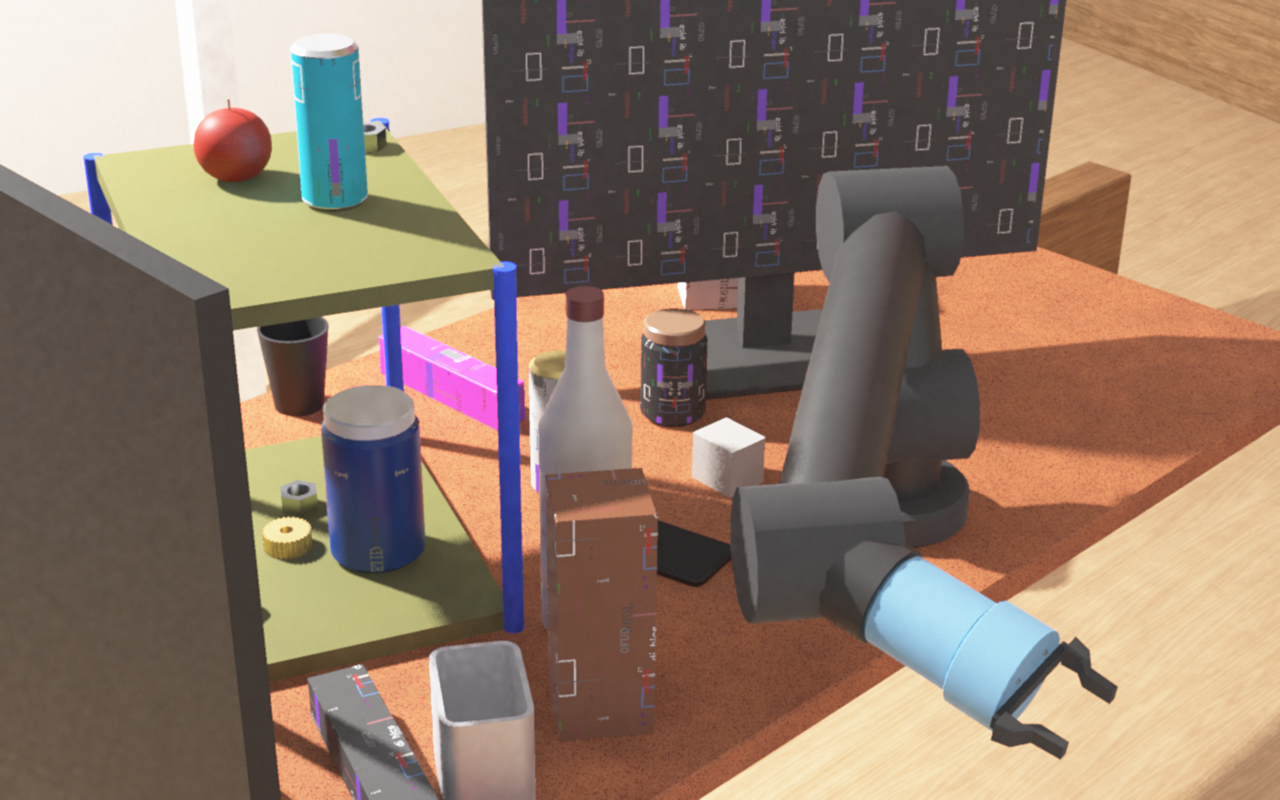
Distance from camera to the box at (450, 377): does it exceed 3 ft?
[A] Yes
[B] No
[A] Yes

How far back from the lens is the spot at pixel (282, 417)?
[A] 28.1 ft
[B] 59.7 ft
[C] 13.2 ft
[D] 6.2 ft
[D] 6.2 ft

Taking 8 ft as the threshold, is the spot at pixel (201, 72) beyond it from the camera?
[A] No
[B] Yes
[B] Yes

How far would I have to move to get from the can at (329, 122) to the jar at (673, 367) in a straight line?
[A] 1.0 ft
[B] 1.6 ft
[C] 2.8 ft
[B] 1.6 ft

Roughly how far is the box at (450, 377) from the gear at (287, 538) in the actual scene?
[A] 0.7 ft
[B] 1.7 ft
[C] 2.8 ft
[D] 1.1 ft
[D] 1.1 ft

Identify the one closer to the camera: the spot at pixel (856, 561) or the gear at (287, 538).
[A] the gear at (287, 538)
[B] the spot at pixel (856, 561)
[B] the spot at pixel (856, 561)

